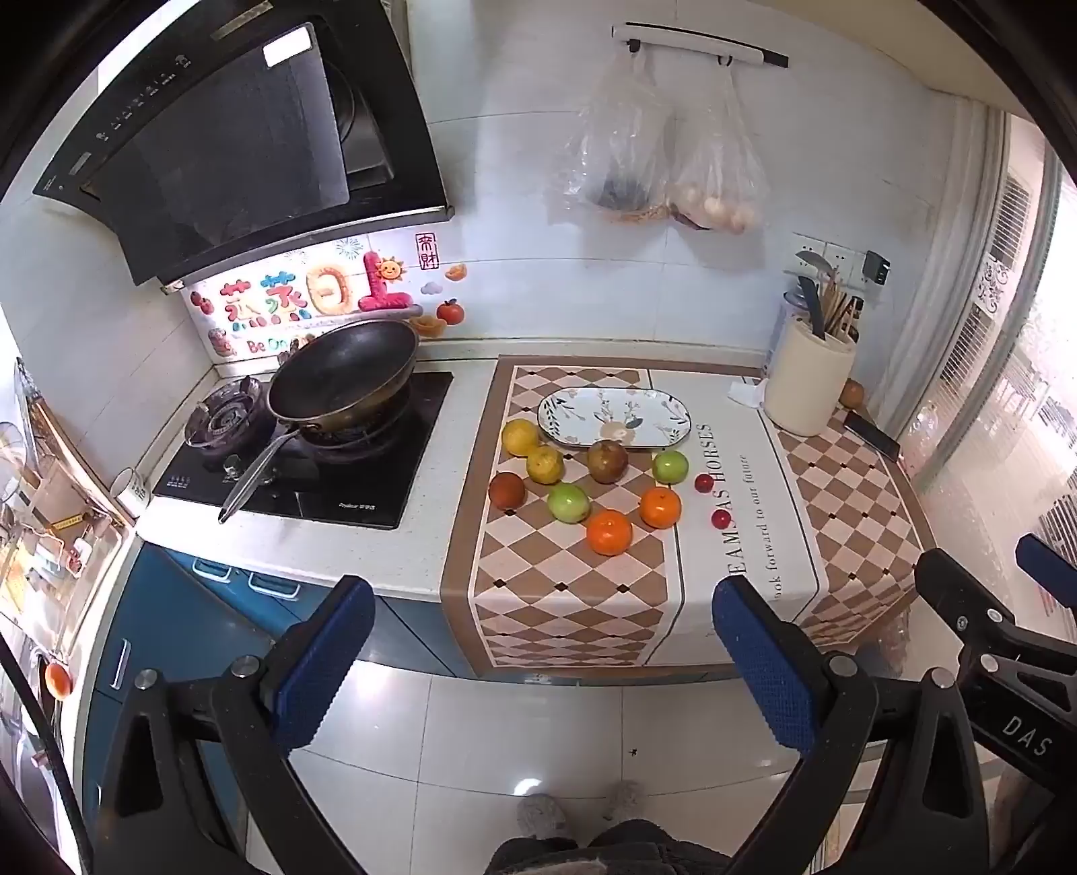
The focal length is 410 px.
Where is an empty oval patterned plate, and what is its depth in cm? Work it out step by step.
Location: (614, 418)
Opposite edges: (537, 417), (690, 418)
Span in the image = sqrt((690 - 537)**2 + (418 - 417)**2) = 153 px
Real span ~ 28.6 cm
Depth = focal length * real span / span in the image = 410 * 28.6 / 153 = 76.6 cm
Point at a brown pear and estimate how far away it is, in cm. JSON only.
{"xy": [607, 462], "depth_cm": 63.2}
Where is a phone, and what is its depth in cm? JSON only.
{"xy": [871, 435], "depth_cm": 71.0}
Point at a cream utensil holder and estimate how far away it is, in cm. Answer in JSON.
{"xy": [807, 384], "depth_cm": 65.1}
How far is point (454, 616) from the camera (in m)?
0.573
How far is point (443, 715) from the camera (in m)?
1.065
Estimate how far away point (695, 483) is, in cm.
64.5
